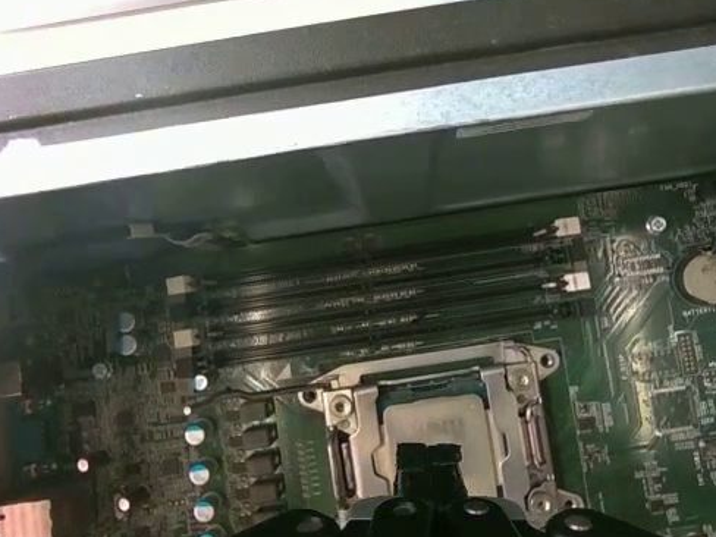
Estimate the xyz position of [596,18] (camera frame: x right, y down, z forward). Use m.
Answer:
(0.035, -0.037, 0.082)

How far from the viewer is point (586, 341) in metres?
0.225

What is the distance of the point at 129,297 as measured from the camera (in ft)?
0.790

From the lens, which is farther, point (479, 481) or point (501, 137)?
point (479, 481)

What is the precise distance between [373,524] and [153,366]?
0.152 metres

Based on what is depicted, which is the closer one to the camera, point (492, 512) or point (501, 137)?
point (492, 512)

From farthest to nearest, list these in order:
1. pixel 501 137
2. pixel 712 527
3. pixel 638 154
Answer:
pixel 712 527 → pixel 638 154 → pixel 501 137

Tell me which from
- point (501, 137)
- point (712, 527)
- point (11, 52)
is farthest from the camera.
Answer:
point (11, 52)

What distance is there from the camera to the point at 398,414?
0.222 meters

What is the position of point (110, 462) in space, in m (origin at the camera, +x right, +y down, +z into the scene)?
(-0.097, 0.077, 0.237)

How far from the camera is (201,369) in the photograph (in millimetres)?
224

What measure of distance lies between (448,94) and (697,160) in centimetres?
15.2

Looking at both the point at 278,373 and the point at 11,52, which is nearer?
the point at 278,373

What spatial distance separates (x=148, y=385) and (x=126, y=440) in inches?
0.92

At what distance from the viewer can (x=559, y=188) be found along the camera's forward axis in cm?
21.4

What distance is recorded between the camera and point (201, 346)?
0.225 metres

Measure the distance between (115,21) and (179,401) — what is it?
18.0cm

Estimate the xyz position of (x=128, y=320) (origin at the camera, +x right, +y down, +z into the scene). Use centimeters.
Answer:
(-8.9, 2.0, 23.2)

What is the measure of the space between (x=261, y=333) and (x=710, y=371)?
0.580 feet

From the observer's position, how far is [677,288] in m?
0.223

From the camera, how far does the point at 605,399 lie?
0.731 feet

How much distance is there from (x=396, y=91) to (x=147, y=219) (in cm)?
12.7

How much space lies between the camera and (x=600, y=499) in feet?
0.725
